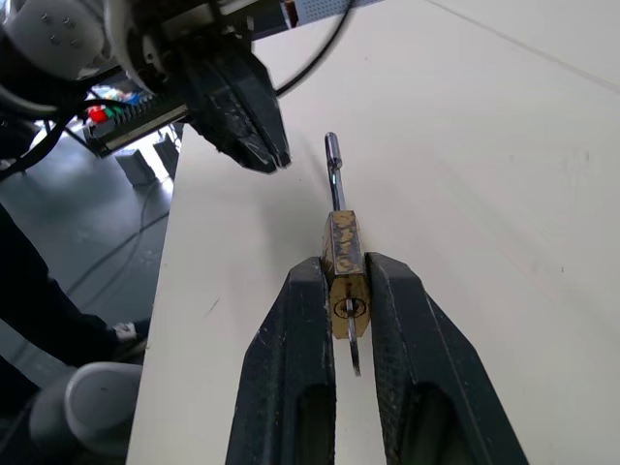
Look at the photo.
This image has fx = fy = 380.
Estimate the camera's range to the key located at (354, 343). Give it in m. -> 0.096 m
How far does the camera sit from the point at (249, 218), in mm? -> 279 mm
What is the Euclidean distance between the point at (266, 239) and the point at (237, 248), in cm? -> 2.1 cm
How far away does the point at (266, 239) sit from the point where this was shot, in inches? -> 10.2 in
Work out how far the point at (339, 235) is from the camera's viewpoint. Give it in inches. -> 4.0 in
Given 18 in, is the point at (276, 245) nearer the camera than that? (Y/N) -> Y
